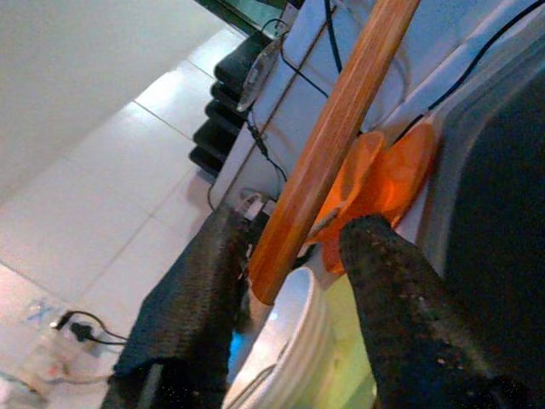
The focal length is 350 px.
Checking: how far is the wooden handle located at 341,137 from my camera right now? About 0.097 m.
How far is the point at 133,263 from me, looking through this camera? About 0.809 m.
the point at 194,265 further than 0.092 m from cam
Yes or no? No.
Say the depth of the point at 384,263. About 0.076 m.
